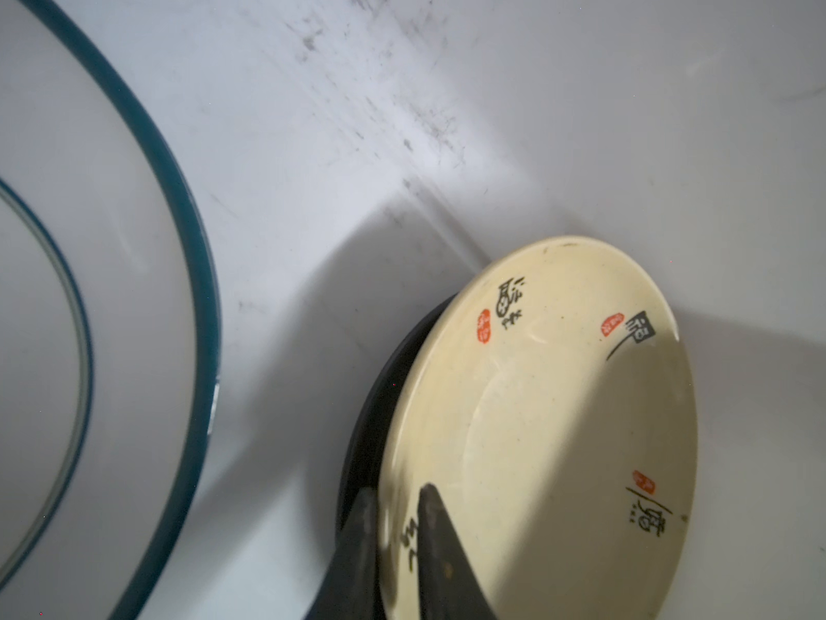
Lateral shift needed to align the end effector with the black-rimmed white plate seen at [64, 330] (mm)? Return JSON. Use signs: + is left. Answer: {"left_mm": 75}
In the hand cam, gripper up or down to aim squarely at the black-rimmed white plate seen at [64, 330]? Return JSON. Answer: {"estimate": "up"}
how far till the fingertips are even with the black-rimmed white plate seen at [64, 330]
I need it in mm. Return JSON. Answer: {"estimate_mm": 8}
